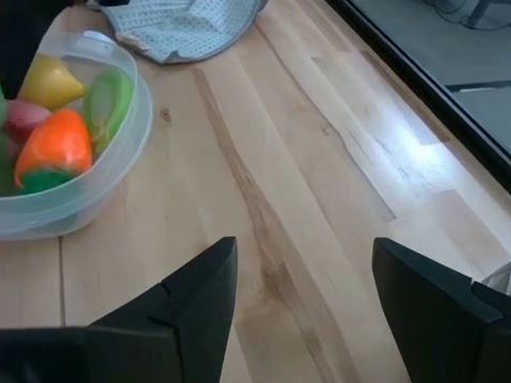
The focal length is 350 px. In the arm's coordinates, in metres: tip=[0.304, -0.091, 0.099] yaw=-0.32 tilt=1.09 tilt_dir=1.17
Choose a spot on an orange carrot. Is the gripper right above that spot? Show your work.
Orange carrot: pixel (57, 149)
Going straight down, the gripper lands at: (267, 363)
Error right in the picture ≈ -0.134 m
Error up in the picture ≈ 0.097 m
Picture right, in the arm's axes = (cos(yaw), sin(yaw)) = (cos(-0.32), sin(-0.32)) = (0.949, -0.315)
Picture up, in the arm's axes = (-sin(yaw), cos(yaw)) = (0.315, 0.949)
Move = error right · picture right + error up · picture up = -0.134 · (0.949, -0.315) + 0.097 · (0.315, 0.949) = (-0.097, 0.134) m
Target = tip + move = (0.304, -0.091) + (-0.097, 0.134) = (0.207, 0.043) m
Length of the move = √((-0.097)² + 0.134²) = 0.165 m
Lined up (within 0.02 m)? 0.165 ≥ 0.02, so no
